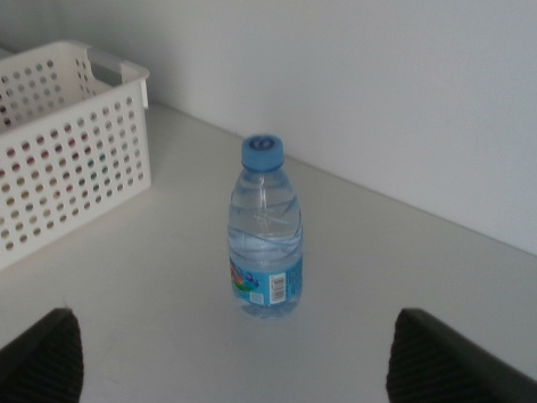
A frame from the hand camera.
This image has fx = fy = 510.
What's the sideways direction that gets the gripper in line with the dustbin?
left
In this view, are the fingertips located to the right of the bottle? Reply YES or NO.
NO
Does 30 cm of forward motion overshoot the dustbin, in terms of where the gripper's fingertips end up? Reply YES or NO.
NO
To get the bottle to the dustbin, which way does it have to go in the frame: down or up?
up
